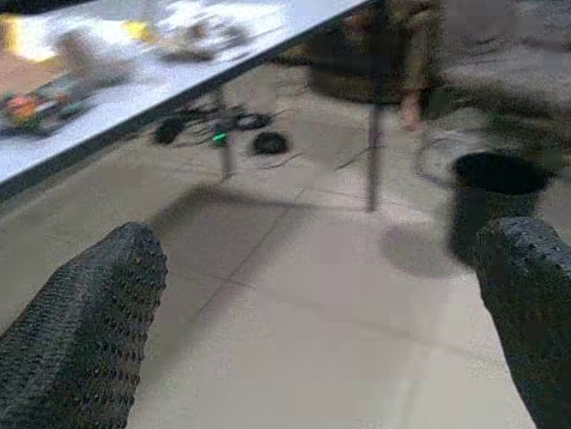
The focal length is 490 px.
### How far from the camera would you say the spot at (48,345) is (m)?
0.061

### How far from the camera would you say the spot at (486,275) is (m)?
0.095

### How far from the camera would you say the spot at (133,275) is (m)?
0.085

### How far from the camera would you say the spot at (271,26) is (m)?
0.786

